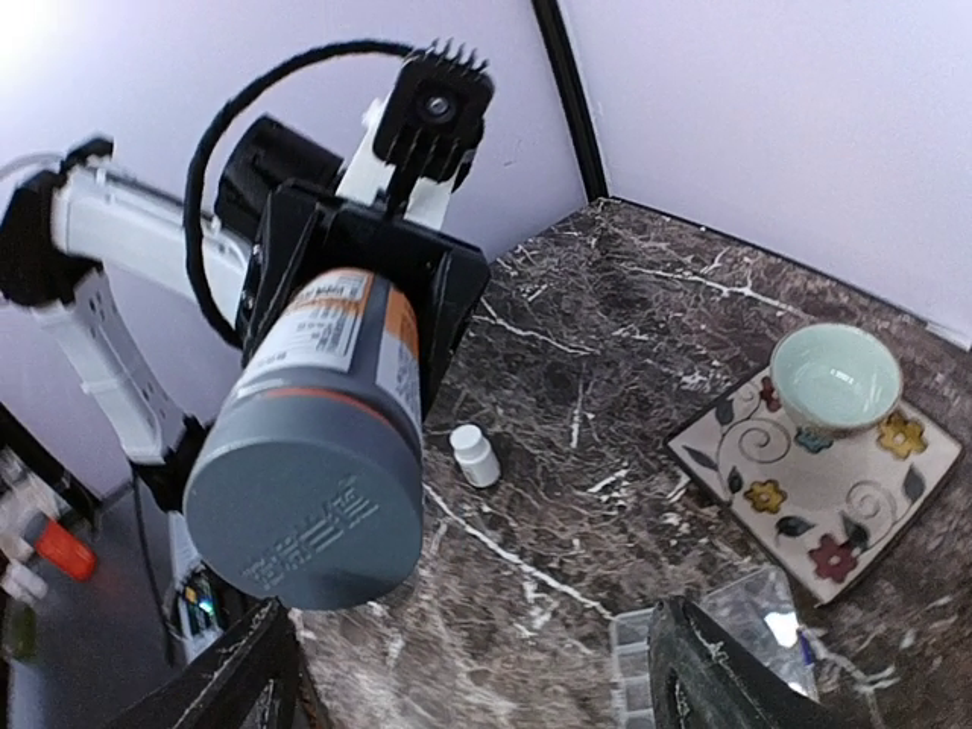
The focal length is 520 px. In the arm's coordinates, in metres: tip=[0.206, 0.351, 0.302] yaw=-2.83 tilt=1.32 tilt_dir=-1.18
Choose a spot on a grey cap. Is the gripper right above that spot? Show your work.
Grey cap: at (304, 509)
Where the gripper would land: below the image
Error right in the image ≈ -0.026 m
Error up in the image ≈ 0.017 m
Image right, in the arm's axes = (cos(yaw), sin(yaw)) = (cos(-2.83), sin(-2.83)) = (-0.952, -0.307)
Image up, in the arm's axes = (-sin(yaw), cos(yaw)) = (0.307, -0.952)
Move = error right × image right + error up × image up = -0.026 × (-0.952, -0.307) + 0.017 × (0.307, -0.952) = (0.030, -0.008) m
Goal = tip + move = (0.206, 0.351) + (0.030, -0.008) = (0.236, 0.343) m
Distance to move = √(0.030² + (-0.008)²) = 0.031 m
Lined up (within 0.02 m)? 0.031 ≥ 0.02, so no
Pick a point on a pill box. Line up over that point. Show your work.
Pill box: at (634, 665)
Where the gripper would land: below the image
Error right in the image ≈ 0.030 m
Error up in the image ≈ 0.066 m
Image right, in the arm's axes = (cos(yaw), sin(yaw)) = (cos(-2.83), sin(-2.83)) = (-0.952, -0.307)
Image up, in the arm's axes = (-sin(yaw), cos(yaw)) = (0.307, -0.952)
Move = error right × image right + error up × image up = 0.030 × (-0.952, -0.307) + 0.066 × (0.307, -0.952) = (-0.008, -0.072) m
Goal = tip + move = (0.206, 0.351) + (-0.008, -0.072) = (0.198, 0.279) m
Distance to move = √((-0.008)² + (-0.072)²) = 0.072 m
Lined up already (within 0.02 m)? 0.072 ≥ 0.02, so no
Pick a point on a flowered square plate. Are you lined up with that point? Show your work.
Flowered square plate: at (828, 488)
Where the gripper would land: below the image
Error right in the image ≈ 0.218 m
Error up in the image ≈ 0.165 m
Image right, in the arm's axes = (cos(yaw), sin(yaw)) = (cos(-2.83), sin(-2.83)) = (-0.952, -0.307)
Image up, in the arm's axes = (-sin(yaw), cos(yaw)) = (0.307, -0.952)
Move = error right × image right + error up × image up = 0.218 × (-0.952, -0.307) + 0.165 × (0.307, -0.952) = (-0.157, -0.224) m
Goal = tip + move = (0.206, 0.351) + (-0.157, -0.224) = (0.049, 0.127) m
Distance to move = √((-0.157)² + (-0.224)²) = 0.274 m
Lined up (within 0.02 m)? 0.274 ≥ 0.02, so no
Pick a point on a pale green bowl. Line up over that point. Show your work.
Pale green bowl: at (831, 378)
Where the gripper would land: below the image
Error right in the image ≈ 0.256 m
Error up in the image ≈ 0.250 m
Image right, in the arm's axes = (cos(yaw), sin(yaw)) = (cos(-2.83), sin(-2.83)) = (-0.952, -0.307)
Image up, in the arm's axes = (-sin(yaw), cos(yaw)) = (0.307, -0.952)
Move = error right × image right + error up × image up = 0.256 × (-0.952, -0.307) + 0.250 × (0.307, -0.952) = (-0.167, -0.317) m
Goal = tip + move = (0.206, 0.351) + (-0.167, -0.317) = (0.039, 0.034) m
Distance to move = √((-0.167)² + (-0.317)²) = 0.358 m
Lined up already (within 0.02 m)? 0.358 ≥ 0.02, so no
